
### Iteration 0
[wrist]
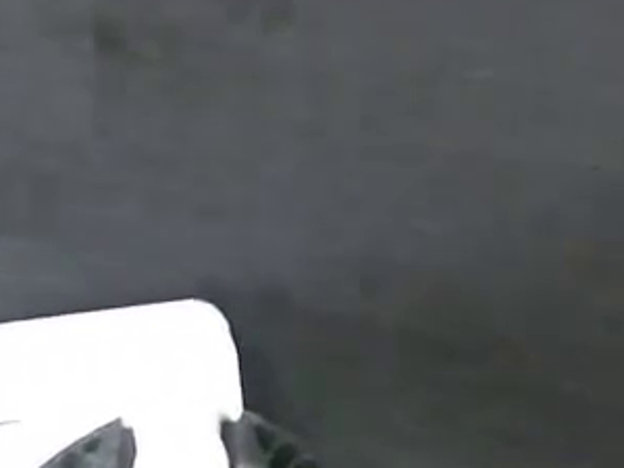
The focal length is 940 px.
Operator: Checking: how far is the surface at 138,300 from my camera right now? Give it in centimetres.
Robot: About 12.7 cm.
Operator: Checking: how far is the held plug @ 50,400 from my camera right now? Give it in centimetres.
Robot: About 12.7 cm.
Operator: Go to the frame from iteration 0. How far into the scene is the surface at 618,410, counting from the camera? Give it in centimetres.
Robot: About 13.5 cm.
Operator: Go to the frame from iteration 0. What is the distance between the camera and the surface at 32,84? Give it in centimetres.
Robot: About 11.8 cm.

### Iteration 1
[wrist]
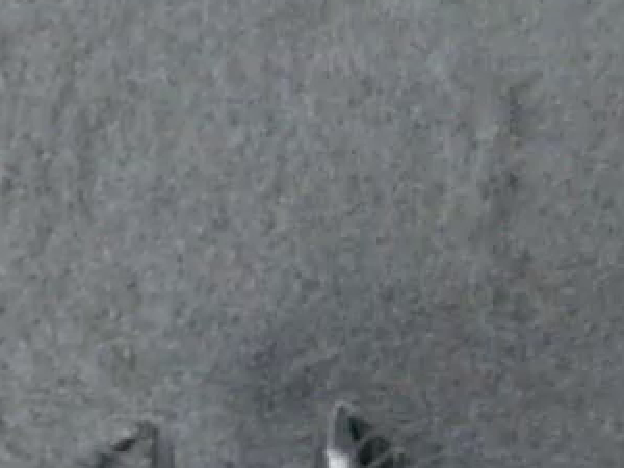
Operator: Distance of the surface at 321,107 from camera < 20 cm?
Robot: Yes.

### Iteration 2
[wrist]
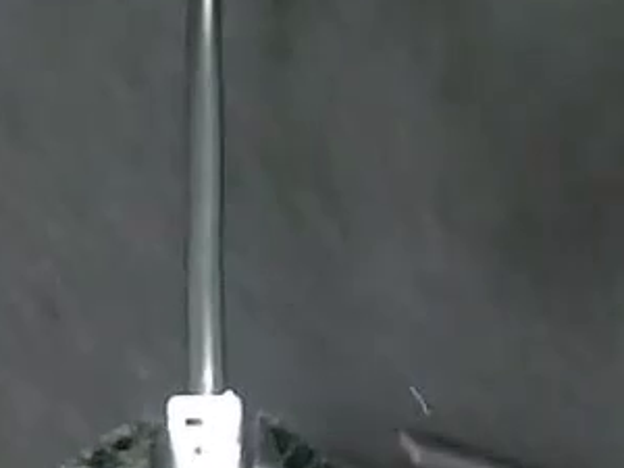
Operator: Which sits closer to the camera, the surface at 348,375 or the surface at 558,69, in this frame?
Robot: The surface at 558,69.
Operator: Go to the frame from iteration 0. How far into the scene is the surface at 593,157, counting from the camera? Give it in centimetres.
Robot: About 12.3 cm.
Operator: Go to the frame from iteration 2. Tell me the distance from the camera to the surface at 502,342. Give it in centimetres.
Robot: About 20.5 cm.
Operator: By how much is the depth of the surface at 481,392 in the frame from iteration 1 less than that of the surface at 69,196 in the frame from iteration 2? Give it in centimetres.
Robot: 5.3 cm.
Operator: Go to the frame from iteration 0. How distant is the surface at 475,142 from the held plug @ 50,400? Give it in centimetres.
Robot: About 6.6 cm.
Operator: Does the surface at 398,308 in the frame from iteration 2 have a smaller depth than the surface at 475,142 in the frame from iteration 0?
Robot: No.
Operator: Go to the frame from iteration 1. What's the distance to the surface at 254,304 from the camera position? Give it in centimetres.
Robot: About 13.3 cm.
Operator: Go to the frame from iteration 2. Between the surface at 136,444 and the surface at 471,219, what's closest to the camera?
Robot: The surface at 136,444.
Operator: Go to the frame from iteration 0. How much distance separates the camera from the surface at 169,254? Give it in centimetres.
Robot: About 12.5 cm.
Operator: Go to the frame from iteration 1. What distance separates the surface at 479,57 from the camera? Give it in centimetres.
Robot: About 13.2 cm.
